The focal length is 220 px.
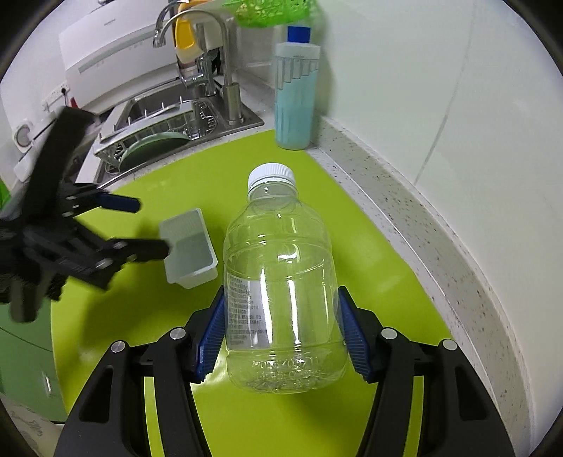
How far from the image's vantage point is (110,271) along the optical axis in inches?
4.05

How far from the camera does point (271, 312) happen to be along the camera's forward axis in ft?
0.283

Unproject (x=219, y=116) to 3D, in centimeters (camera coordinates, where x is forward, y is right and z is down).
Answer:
(44.2, -15.6, -29.0)

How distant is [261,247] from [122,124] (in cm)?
77.1

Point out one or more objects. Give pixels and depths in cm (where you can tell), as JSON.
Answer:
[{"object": "tray", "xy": [188, 246], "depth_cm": 20.4}, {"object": "green mat", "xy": [352, 218], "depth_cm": 26.5}, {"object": "clear plastic bottle", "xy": [281, 291]}]

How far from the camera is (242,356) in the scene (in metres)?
0.084

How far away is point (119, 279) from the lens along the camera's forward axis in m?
0.213

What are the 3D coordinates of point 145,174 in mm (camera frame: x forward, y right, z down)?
(325, -254, -118)

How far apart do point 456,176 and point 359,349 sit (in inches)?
7.56

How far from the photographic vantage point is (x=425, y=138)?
0.566ft

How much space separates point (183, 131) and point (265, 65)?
26.0 centimetres

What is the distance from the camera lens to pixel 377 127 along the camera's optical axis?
228 mm

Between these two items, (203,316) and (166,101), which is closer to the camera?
(203,316)

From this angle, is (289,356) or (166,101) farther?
(166,101)

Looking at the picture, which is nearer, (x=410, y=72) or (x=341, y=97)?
(x=410, y=72)

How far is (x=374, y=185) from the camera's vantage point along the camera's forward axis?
26.6 centimetres

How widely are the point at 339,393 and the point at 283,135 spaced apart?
14.04 inches

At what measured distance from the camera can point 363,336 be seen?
0.240 ft
